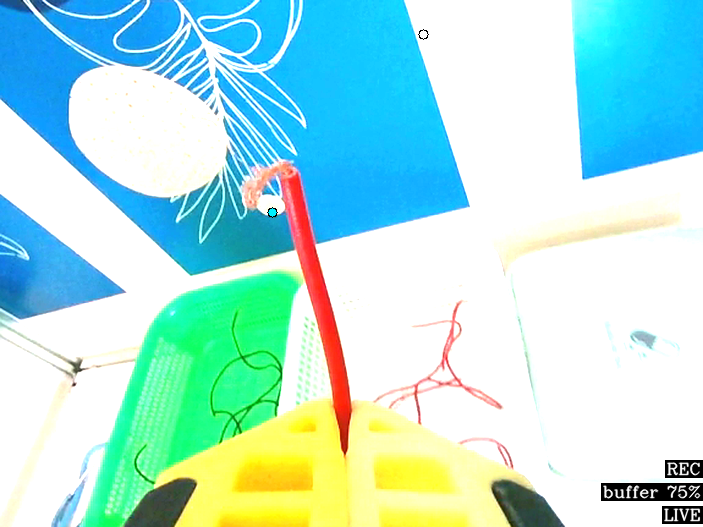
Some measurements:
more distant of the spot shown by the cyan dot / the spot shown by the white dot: the spot shown by the cyan dot
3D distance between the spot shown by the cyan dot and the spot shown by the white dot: 28.1cm
